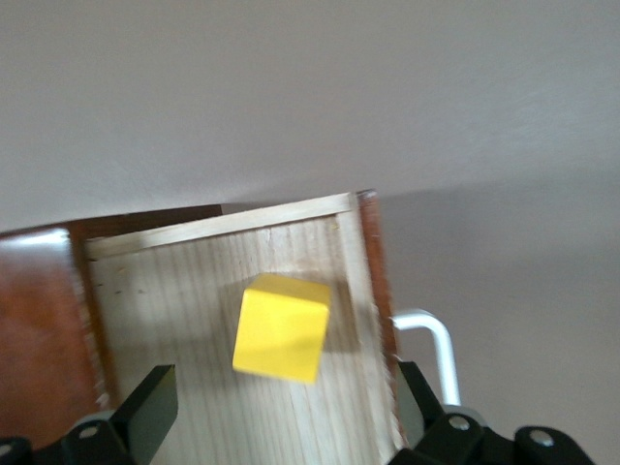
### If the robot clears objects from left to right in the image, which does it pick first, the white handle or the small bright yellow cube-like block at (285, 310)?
the small bright yellow cube-like block

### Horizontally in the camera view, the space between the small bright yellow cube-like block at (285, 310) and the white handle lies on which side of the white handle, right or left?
left

